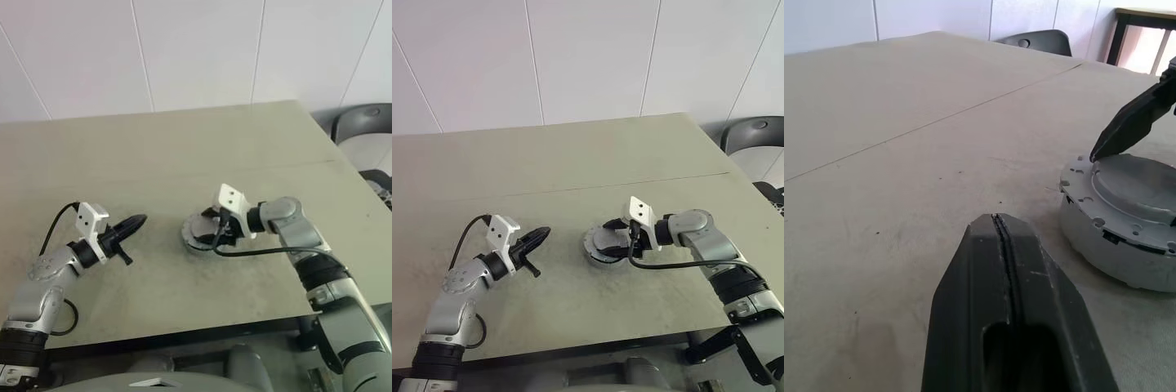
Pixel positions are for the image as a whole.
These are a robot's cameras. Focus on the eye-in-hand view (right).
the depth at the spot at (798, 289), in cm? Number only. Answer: 15.3
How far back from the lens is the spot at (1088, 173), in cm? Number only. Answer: 20.6
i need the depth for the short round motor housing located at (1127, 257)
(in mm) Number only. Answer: 164
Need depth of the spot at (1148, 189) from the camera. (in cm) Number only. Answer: 18.2
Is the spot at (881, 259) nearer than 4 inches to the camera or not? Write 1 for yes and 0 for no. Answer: 0
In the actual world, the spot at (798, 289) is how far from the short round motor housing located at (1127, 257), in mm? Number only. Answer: 166
